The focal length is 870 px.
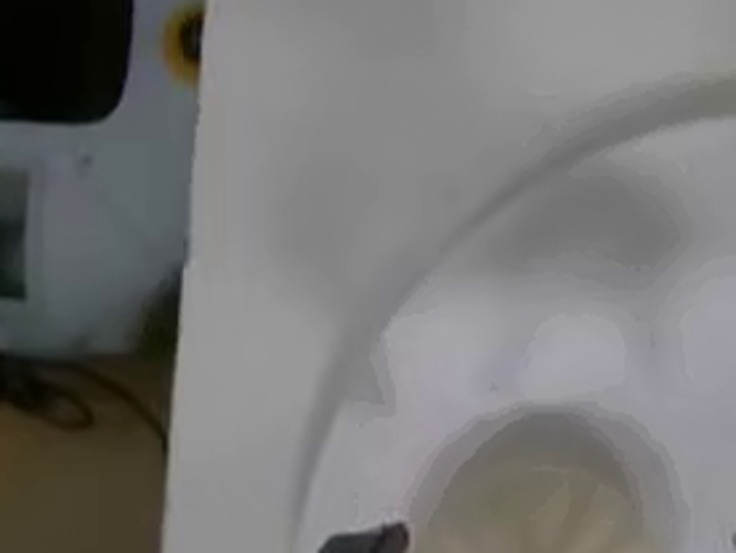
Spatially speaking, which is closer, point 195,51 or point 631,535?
point 631,535

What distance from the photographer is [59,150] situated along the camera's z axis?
2.865 feet

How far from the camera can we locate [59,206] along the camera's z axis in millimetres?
878

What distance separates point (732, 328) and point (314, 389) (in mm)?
145

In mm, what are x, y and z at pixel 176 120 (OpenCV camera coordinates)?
(-172, -143, 869)

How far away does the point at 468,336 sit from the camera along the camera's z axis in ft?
0.93

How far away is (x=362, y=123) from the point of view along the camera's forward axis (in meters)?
0.32

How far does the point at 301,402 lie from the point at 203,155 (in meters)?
0.10

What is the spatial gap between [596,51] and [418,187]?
81 millimetres

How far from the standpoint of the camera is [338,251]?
31.5 cm

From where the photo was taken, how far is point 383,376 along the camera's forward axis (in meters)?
0.28

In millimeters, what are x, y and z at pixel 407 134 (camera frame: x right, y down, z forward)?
(15, -50, 318)

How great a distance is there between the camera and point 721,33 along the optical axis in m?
0.30

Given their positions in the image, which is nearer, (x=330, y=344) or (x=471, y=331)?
(x=471, y=331)

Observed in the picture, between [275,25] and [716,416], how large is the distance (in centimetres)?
21.0

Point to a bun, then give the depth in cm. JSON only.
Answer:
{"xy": [538, 522], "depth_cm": 24.5}

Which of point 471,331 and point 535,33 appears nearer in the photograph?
point 471,331

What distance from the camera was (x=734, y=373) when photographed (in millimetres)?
277
